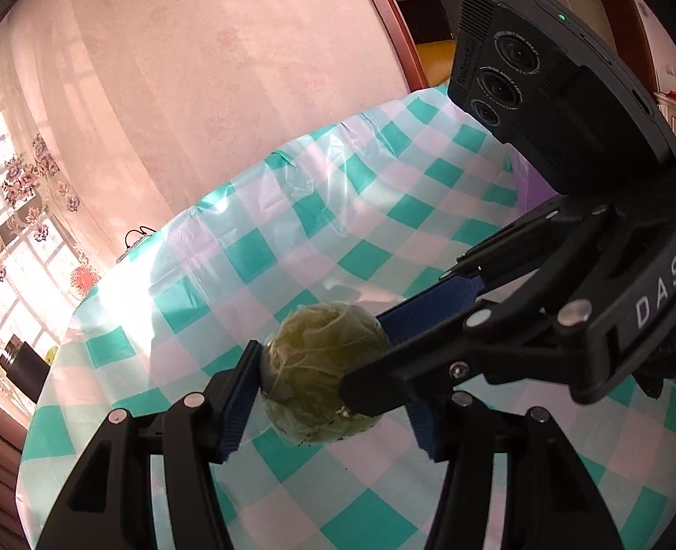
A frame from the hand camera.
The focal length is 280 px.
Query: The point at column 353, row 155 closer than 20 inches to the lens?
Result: yes
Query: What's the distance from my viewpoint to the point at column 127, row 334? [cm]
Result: 24.9 centimeters
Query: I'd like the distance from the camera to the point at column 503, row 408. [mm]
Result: 176 millimeters
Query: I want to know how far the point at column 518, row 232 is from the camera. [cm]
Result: 11.1 centimeters
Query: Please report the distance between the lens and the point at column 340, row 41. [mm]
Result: 610 millimeters
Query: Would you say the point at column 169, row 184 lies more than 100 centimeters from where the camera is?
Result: no
